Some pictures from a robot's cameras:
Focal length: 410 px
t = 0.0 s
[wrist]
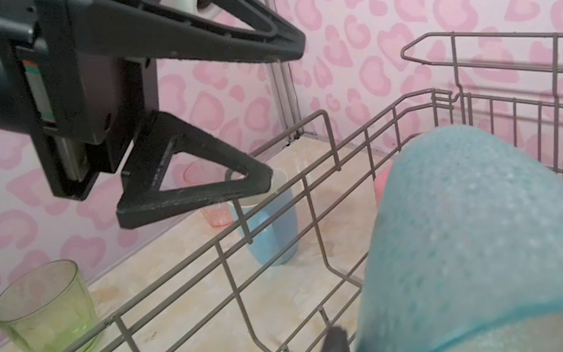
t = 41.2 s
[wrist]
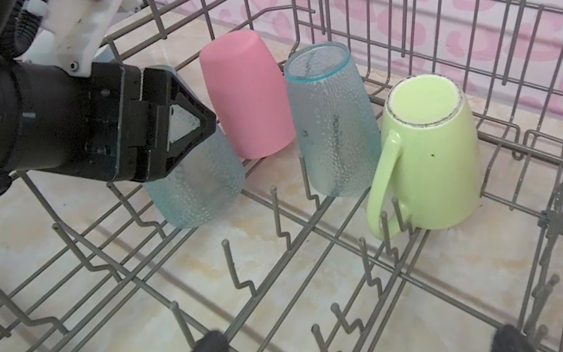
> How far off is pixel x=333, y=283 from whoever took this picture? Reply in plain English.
The z-distance from the camera to pixel x=333, y=283 is 36.9 centimetres.
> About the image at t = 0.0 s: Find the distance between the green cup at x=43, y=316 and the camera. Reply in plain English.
Measured from the camera, the green cup at x=43, y=316 is 49.8 centimetres away.
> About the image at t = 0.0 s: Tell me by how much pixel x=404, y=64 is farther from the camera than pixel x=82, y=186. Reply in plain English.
Along the depth axis, pixel x=404, y=64 lies beyond pixel x=82, y=186 by 41.2 centimetres.
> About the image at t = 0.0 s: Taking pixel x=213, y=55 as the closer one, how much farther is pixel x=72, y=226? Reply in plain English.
Along the optical axis, pixel x=72, y=226 is offset behind pixel x=213, y=55 by 55.7 centimetres.
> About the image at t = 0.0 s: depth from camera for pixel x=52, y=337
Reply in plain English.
Seen from the camera, pixel x=52, y=337 lies at a depth of 51.6 centimetres.
